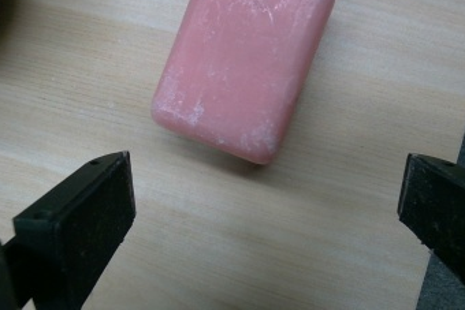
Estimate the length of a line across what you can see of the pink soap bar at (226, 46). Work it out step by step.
True size ≈ 4.9 cm
Edge pixels: (180, 29), (305, 76)
Apparent size = √((305 - 180)² + (76 - 29)²) = 134 px
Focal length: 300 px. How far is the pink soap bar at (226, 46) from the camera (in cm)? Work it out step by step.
Distance from the camera = focal length · true size / apparent size = 300 · 4.9 / 134 = 11.0 cm
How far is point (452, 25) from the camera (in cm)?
12.6
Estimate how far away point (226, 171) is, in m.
0.139
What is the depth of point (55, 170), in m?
0.150
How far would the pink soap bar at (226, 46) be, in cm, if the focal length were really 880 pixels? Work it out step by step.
Distance from the camera = focal length · true size / apparent size = 880 · 4.9 / 134 = 32.2 cm
